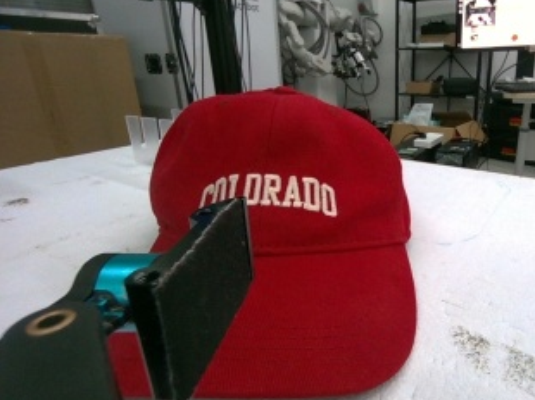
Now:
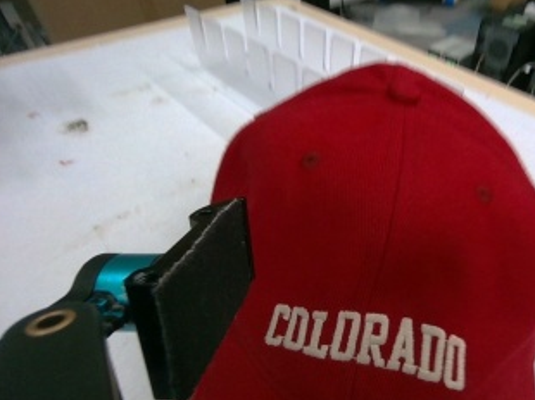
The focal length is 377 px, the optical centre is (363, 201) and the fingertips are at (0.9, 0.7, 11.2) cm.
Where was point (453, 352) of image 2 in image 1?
[326, 194]
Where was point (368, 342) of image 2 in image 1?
[268, 191]
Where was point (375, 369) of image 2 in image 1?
[274, 207]
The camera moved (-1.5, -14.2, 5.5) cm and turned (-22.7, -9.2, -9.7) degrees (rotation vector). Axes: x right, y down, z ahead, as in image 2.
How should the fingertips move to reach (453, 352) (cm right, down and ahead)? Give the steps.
In image 1: (326, 194)
Lens distortion: small
Corrected for the turn = (326, 194) rotated by (22.7, 9.2, 9.7) degrees = (402, 34)
Parallax in y = 34 - 352 = -318 px
Pixels from centre = 34 - 201 = -167 px
Depth = (focal length · move down - pixels from centre · move ahead) / parallax = (377 · (-14.2) - (-167) · 5.5) / (-318) = (-5353.4 - (-918.5)) / (-318) = -4434.9 / (-318) = 13.9 cm
Right of the camera = (x - centre x) · depth / focal length = (453 - 363) · 13.9 / 377 = 3.3 cm
Down from the camera = (y - centre y) · depth / focal length = (352 - 201) · 13.9 / 377 = 5.6 cm
From the fingertips = (right, down, depth) - fingertips = (3.3, 5.6, 13.9) - (0.9, 0.7, 11.2) = (2.4, 4.9, 2.7) cm
If I closed now, would that point be between the fingertips? no
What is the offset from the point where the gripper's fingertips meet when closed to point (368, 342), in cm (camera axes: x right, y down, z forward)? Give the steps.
In image 1: (268, 191)
Lens distortion: small
Corrected for the turn = (268, 191) rotated by (22.7, 9.2, 9.7) degrees = (341, 22)
Parallax in y = 22 - 342 = -320 px
Pixels from centre = 22 - 201 = -179 px
Depth = (focal length · move down - pixels from centre · move ahead) / parallax = (377 · (-14.2) - (-179) · 5.5) / (-320) = (-5353.4 - (-984.5)) / (-320) = -4368.9 / (-320) = 13.7 cm
Right of the camera = (x - centre x) · depth / focal length = (368 - 363) · 13.7 / 377 = 0.2 cm
Down from the camera = (y - centre y) · depth / focal length = (342 - 201) · 13.7 / 377 = 5.1 cm
From the fingertips = (right, down, depth) - fingertips = (0.2, 5.1, 13.7) - (0.9, 0.7, 11.2) = (-0.7, 4.4, 2.5) cm
If I closed now, would that point be between the fingertips? no
